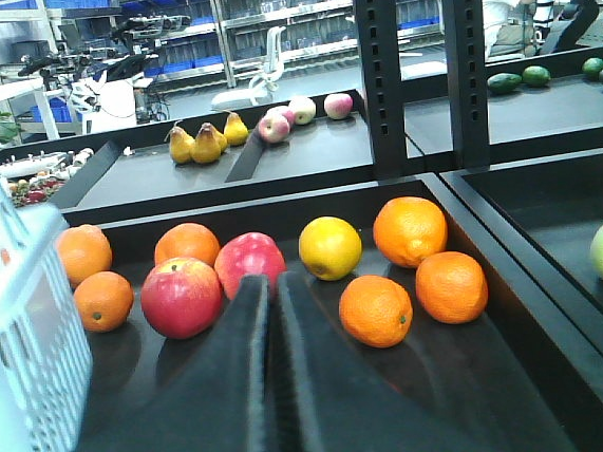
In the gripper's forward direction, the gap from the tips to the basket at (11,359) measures 7in.
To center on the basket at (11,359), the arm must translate left.
